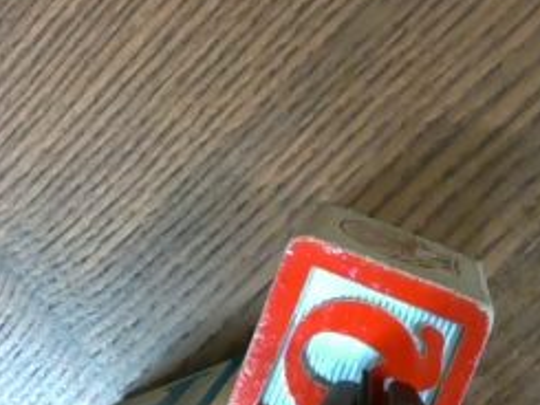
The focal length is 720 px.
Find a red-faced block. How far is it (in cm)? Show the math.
Pixel: (380, 300)
Endpoints: (266, 308), (468, 384)
Size in pixels = √((468 - 266)² + (384 - 308)²) = 216 px
Actual size ≈ 2.9 cm
Depth = focal length × actual size / size in pixels = 720 × 2.9 / 216 = 9.7 cm
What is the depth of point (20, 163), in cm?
13.1
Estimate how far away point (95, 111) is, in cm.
13.0
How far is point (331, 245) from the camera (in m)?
0.10
